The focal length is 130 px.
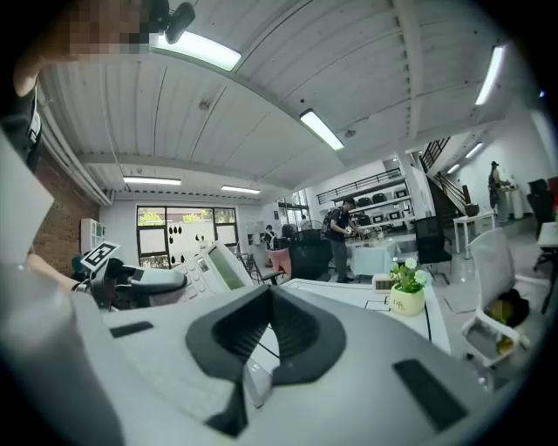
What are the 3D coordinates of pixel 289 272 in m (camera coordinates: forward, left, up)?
(2.765, -0.366, -1.076)

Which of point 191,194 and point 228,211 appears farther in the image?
point 228,211

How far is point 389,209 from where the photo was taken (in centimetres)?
249.0

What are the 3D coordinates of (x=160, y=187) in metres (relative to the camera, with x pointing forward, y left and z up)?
(3.086, 3.221, 1.027)

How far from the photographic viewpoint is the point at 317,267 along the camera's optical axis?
4.196ft

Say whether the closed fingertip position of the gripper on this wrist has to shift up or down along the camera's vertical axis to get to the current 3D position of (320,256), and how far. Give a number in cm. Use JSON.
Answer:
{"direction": "down", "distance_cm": 29.2}

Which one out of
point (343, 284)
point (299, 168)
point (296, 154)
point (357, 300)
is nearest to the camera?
point (357, 300)

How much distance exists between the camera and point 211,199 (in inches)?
177.97

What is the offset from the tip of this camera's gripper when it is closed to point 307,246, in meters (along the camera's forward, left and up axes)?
(1.307, -0.394, -0.202)

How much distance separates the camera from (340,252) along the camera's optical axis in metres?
2.32

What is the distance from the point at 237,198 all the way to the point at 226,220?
103.3 centimetres

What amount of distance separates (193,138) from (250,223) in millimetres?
3527

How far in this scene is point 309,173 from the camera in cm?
382.6

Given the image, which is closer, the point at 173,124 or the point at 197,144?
the point at 173,124

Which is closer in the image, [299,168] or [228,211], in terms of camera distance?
[299,168]

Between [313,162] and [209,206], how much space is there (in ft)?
12.47

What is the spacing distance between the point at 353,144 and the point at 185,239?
5576mm

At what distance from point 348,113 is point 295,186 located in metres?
3.00

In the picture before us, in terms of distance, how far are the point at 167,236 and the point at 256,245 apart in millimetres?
3185

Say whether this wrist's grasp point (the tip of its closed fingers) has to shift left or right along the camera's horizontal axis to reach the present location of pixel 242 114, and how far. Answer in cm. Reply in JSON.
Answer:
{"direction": "left", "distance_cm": 42.0}

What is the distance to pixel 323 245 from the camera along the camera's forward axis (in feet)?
4.25

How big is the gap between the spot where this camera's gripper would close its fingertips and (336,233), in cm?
249.0

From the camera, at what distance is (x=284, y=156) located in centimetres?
282.1

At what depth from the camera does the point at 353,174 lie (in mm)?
7232

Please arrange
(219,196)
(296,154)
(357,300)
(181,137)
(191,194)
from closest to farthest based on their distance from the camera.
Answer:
1. (357,300)
2. (181,137)
3. (296,154)
4. (191,194)
5. (219,196)

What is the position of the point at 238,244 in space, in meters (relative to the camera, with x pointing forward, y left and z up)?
(5.070, 1.329, -0.840)

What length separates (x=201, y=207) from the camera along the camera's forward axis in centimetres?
454.2
